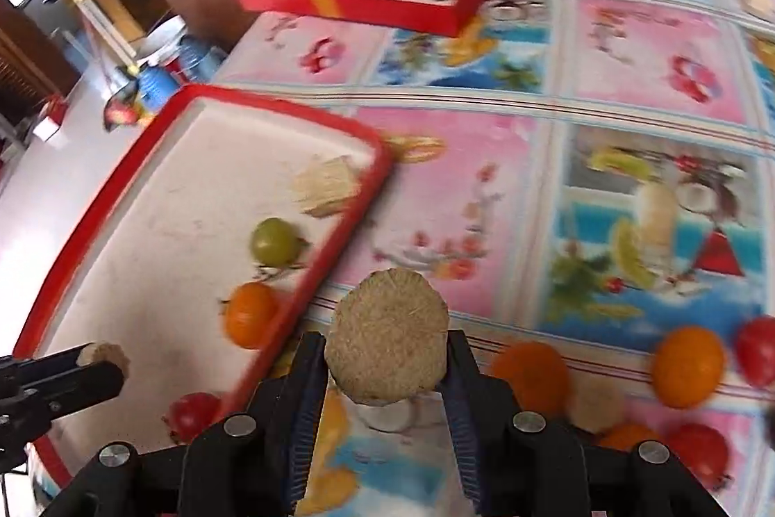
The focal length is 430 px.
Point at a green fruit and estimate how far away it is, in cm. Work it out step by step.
Position in the image: (273, 242)
Edges: (253, 232), (299, 255)
Apparent size = √((299 − 253)² + (255 − 232)²) = 51 px
Real size ≈ 2.9 cm
Distance from the camera = focal length × real size ÷ apparent size = 430 × 2.9 ÷ 51 = 24.5 cm
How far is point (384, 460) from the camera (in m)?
0.180
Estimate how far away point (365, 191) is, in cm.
22.6
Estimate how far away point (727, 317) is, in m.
0.155
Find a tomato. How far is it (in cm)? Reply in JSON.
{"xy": [702, 449], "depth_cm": 11.5}
